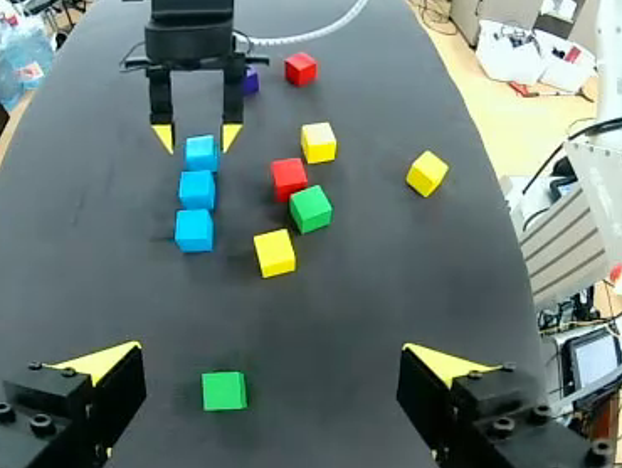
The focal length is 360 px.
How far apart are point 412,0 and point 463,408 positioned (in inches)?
104.78

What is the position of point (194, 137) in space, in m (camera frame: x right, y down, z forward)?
(-0.139, -0.117, 0.398)

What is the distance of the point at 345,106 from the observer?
430 millimetres

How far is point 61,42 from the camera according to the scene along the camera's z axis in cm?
165.7

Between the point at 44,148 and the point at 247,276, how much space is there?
35.5 centimetres

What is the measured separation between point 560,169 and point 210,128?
1344mm

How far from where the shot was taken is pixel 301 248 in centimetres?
34.3

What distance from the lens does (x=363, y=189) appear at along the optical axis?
0.38 m

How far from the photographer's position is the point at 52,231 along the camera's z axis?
332 millimetres

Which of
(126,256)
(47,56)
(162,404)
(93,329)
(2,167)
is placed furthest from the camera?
(47,56)

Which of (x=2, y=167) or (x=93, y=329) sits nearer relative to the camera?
(x=93, y=329)

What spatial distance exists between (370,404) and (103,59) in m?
0.63

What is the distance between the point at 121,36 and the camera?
50.3cm

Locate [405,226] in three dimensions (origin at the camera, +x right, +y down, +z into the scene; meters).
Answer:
(0.099, -0.007, 0.359)

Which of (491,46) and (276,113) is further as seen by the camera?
(491,46)

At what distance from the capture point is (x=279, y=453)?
259 mm

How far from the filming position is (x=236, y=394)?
255 millimetres

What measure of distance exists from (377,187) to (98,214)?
313 mm

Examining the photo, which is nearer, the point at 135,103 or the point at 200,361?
the point at 200,361

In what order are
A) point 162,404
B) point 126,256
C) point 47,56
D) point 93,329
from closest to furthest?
point 162,404 → point 93,329 → point 126,256 → point 47,56

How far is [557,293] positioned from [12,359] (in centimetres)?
89.9

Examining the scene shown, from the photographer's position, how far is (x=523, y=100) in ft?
5.31

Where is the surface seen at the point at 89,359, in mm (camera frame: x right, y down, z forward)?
(-62, 37, 82)
